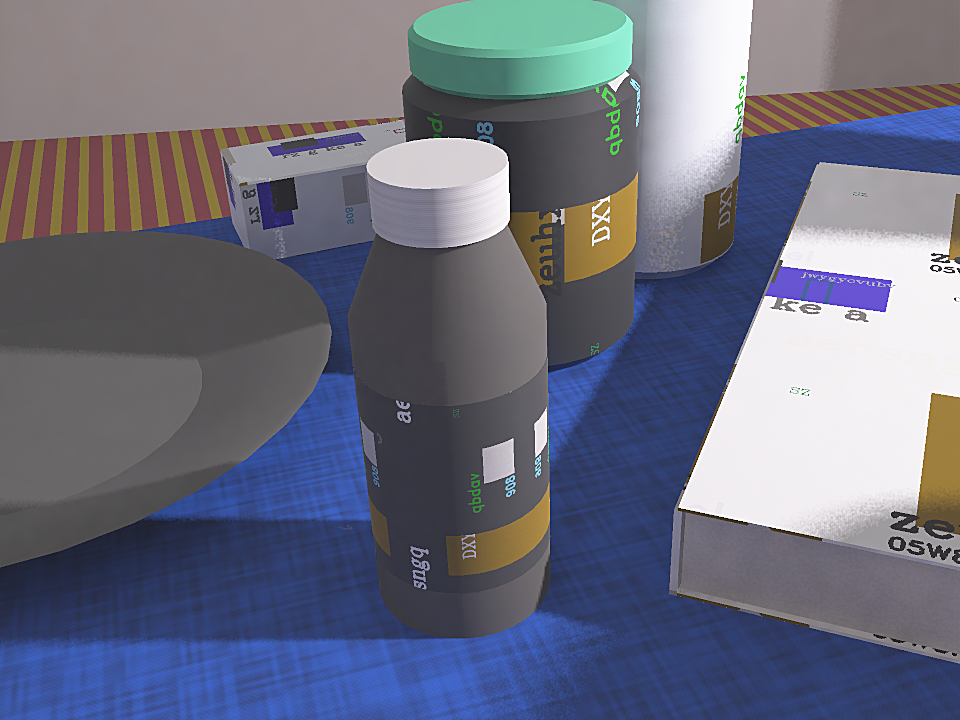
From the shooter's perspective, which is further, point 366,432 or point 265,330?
point 265,330

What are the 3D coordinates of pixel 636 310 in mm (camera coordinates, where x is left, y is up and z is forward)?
(-59, 19, 416)

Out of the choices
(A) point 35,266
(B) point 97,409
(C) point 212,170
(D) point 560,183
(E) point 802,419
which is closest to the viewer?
(E) point 802,419

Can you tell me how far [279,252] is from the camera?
0.465 meters

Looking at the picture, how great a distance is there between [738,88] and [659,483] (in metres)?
0.165

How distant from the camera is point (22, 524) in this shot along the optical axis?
1.000 feet

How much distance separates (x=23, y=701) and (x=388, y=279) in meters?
0.135

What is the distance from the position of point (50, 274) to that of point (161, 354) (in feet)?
0.248

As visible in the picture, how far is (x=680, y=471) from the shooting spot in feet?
1.078

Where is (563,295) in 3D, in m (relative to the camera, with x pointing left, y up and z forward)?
(-0.027, 0.021, 0.360)

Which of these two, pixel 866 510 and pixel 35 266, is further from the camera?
pixel 35 266

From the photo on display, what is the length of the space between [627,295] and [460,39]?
10.5 cm

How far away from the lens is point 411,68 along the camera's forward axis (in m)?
0.351

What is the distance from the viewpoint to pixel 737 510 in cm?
26.7

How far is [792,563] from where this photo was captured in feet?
0.875

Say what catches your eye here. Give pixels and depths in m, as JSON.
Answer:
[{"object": "jar", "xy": [553, 141], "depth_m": 0.333}]

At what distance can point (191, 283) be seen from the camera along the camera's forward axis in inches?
16.68

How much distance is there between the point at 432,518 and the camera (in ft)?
0.837
